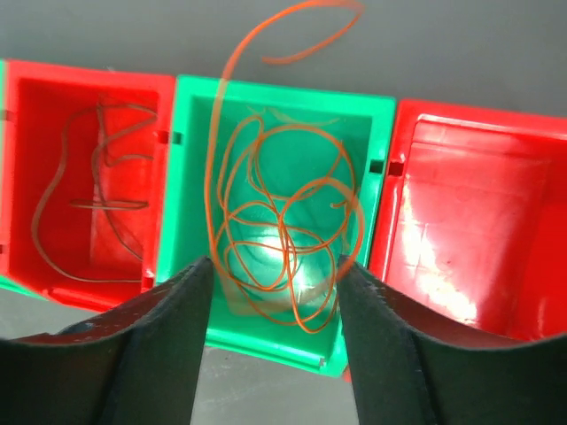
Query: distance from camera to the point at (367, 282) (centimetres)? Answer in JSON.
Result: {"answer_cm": 11.0}
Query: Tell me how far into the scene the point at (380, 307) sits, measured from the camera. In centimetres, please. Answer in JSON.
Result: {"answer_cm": 8.9}
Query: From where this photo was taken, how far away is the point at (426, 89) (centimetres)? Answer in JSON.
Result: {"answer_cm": 24.1}
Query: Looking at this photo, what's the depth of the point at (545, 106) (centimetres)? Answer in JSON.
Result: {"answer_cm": 22.7}
